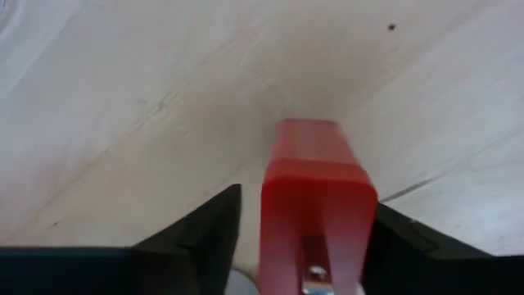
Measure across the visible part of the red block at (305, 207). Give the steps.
Physical size ≈ 2.7 cm
Opposite edges: (261, 205), (374, 211)
Size in pixels = √((374 − 261)² + (211 − 205)²) = 113 px
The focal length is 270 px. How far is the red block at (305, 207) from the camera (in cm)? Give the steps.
Distance = focal length × physical size / size in pixels = 270 × 2.7 / 113 = 6.5 cm
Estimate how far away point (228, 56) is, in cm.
10.4
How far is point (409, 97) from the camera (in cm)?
10.3
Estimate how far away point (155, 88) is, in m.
0.111
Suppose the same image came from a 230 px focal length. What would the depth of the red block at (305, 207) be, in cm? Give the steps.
Distance = focal length × physical size / size in pixels = 230 × 2.7 / 113 = 5.5 cm
